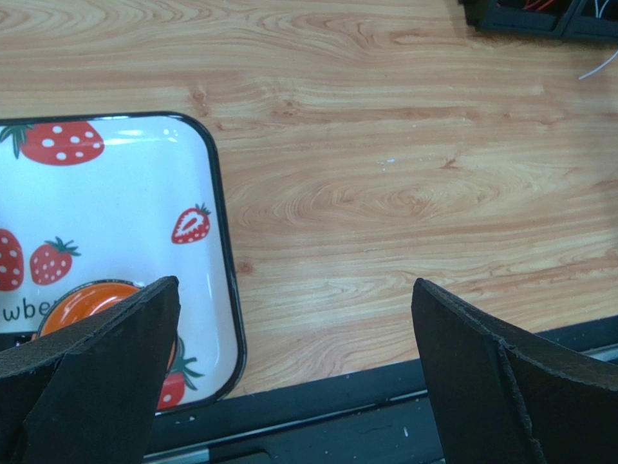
Input: In this image, which is closer: the point at <144, 415> or the point at <112, 77>?
Output: The point at <144, 415>
Input: In this image, which is closer: the point at <454, 70> or the point at <275, 288>?
Output: The point at <275, 288>
Input: In this image, which is closer: the point at <239, 215> or the point at <532, 158>?
Output: The point at <239, 215>
Input: how far away is the point at <376, 131> from the camera in this shot
(in millimeters)
Output: 463 mm
Input: Estimate the real-world distance between the point at <239, 215> and the point at <275, 288>. (in millimeters)
Output: 79 mm
Input: Give the 3D distance separating the point at <144, 415> and the point at <376, 131>. (in millimeters)
Output: 404 mm
